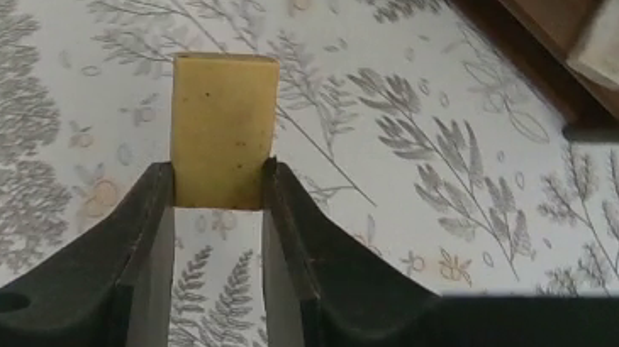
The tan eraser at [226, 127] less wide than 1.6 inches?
Yes.
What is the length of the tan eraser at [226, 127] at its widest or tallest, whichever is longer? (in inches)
~1.3 inches.
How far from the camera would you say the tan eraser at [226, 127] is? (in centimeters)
~14.2 centimeters.
